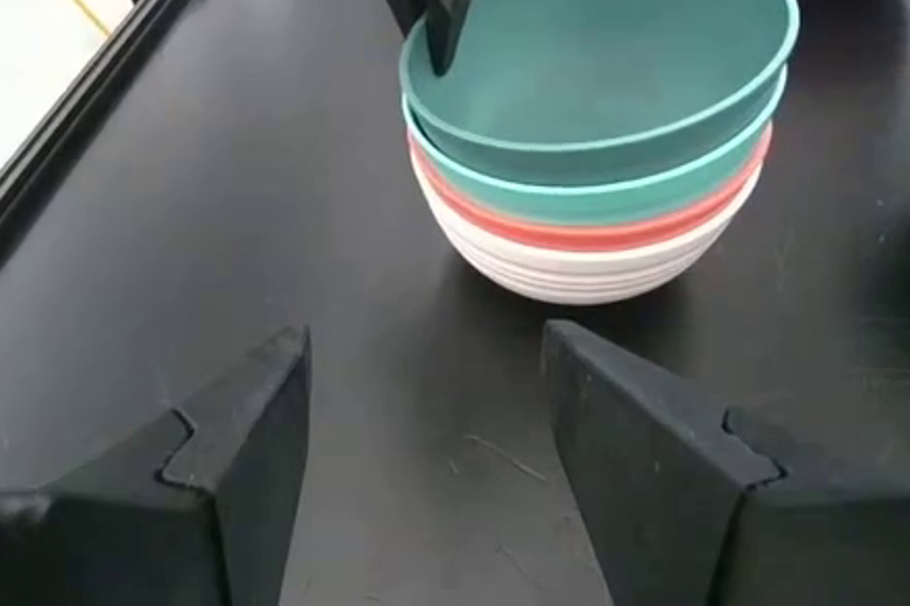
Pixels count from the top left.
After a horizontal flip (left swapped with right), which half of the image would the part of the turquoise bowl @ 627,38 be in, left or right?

left

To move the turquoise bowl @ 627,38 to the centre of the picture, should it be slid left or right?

left

